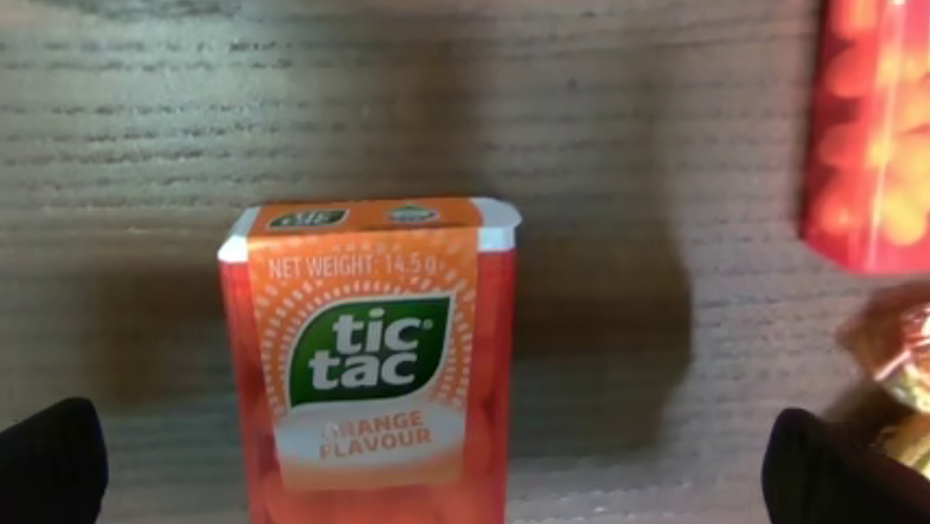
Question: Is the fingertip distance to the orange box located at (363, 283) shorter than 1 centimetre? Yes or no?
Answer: No.

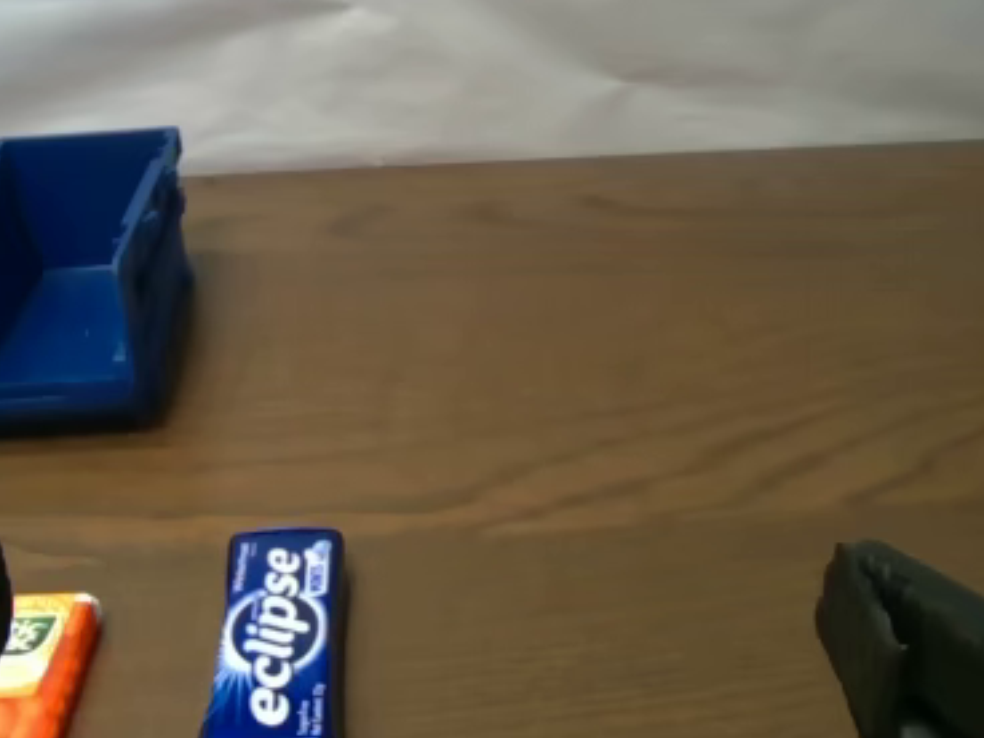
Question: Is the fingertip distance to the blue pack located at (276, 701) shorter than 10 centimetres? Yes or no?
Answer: No.

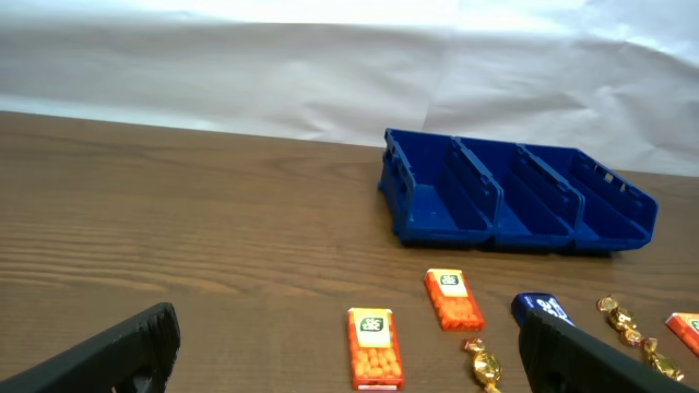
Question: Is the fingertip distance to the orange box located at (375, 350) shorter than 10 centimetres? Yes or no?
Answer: No.

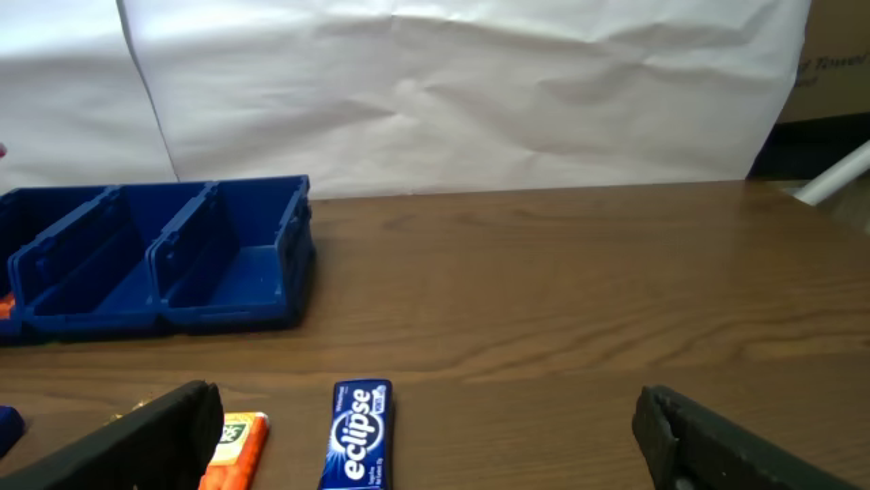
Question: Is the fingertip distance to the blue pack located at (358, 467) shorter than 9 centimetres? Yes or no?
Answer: No.

